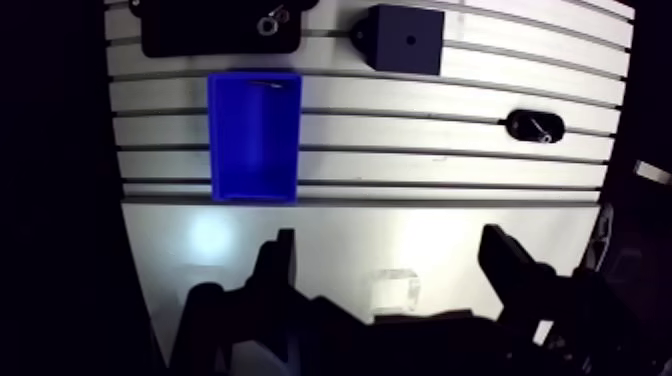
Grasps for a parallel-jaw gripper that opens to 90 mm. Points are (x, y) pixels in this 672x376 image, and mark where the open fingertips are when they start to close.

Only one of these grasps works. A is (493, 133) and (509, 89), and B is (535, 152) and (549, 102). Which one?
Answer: B

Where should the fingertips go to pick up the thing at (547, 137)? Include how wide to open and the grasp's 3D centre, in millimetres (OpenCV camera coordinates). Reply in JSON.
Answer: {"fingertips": [[532, 145], [538, 108]], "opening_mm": 58, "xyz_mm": [312, -95, 492]}

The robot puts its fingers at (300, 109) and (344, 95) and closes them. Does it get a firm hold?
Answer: No

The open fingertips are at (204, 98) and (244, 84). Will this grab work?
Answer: No

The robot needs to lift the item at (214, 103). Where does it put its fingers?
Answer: [[275, 142], [318, 127]]

